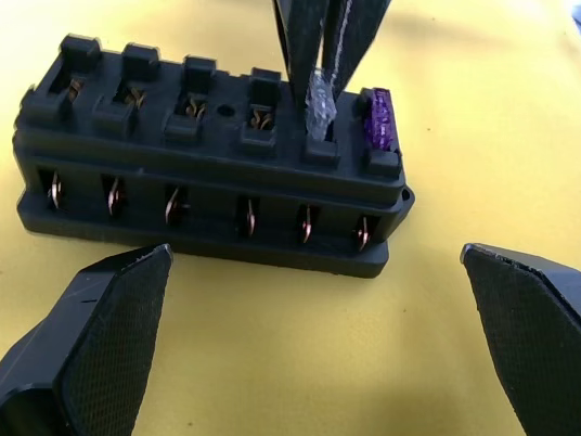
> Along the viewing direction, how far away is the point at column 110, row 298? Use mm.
67
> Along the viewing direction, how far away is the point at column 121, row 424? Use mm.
69
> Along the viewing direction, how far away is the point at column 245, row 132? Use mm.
94
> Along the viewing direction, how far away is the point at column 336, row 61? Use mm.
98
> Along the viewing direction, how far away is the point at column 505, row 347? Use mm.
84
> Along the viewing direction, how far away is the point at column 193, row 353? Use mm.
96
